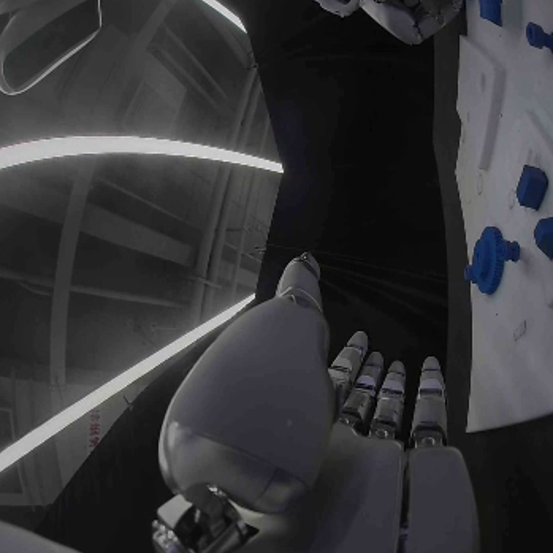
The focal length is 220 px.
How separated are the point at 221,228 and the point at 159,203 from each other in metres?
0.70

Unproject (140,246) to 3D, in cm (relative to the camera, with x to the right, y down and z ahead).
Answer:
(-125.4, -23.2, 178.4)

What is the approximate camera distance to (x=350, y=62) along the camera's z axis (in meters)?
0.94

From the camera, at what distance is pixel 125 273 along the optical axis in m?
1.85

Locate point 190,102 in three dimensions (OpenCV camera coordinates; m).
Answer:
(-1.039, -1.674, 2.204)

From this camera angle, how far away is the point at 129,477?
1.922ft

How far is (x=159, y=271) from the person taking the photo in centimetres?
210.8

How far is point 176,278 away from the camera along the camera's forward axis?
226.6cm

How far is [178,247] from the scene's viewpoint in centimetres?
207.8

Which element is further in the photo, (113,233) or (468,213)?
(113,233)

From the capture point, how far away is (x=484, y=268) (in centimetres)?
14.3

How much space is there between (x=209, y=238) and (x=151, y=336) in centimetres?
114.9

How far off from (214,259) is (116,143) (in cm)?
127.7

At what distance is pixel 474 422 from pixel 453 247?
261 mm

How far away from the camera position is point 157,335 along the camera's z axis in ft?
7.47

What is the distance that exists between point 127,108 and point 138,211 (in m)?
0.90

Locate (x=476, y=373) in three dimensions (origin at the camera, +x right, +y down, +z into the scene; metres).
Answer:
(0.202, 0.076, 0.153)

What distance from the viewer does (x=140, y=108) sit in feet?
5.91

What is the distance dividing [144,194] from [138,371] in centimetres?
139.4
